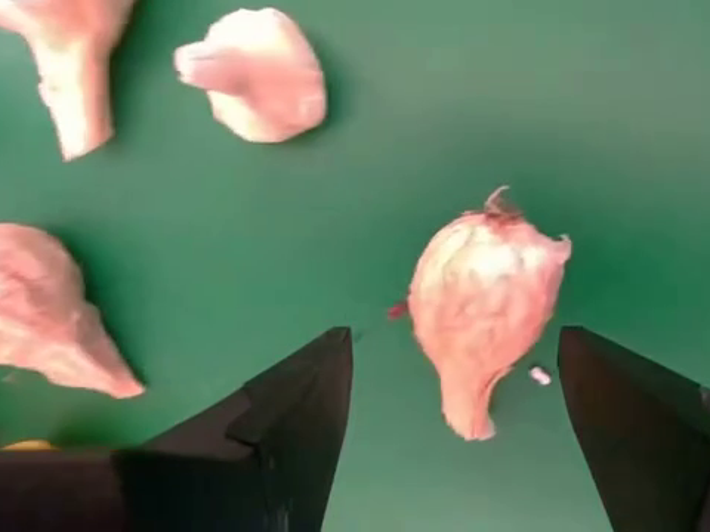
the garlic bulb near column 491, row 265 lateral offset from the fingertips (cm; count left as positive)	-0.7
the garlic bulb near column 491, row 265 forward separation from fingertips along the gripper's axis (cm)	0.6
